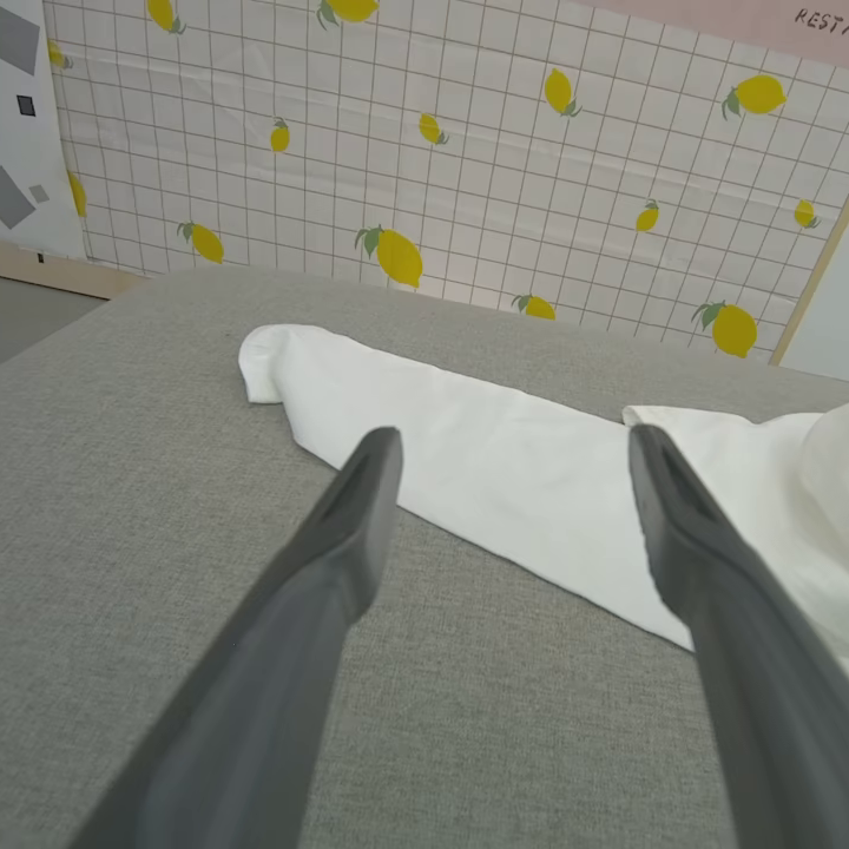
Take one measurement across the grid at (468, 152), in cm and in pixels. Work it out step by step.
Real size ≈ 124.5 cm
Endpoints: (58, 96), (842, 204)
Apparent size = √((842 − 58)² + (204 − 96)²) = 791 px
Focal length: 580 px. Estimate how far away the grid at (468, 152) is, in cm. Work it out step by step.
Depth = focal length × real size ÷ apparent size = 580 × 124.5 ÷ 791 = 91.3 cm
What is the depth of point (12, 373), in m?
0.312
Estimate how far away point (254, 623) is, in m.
0.068
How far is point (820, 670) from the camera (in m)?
0.060
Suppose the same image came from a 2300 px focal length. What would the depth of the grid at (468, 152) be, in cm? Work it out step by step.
Depth = focal length × real size ÷ apparent size = 2300 × 124.5 ÷ 791 = 362.0 cm
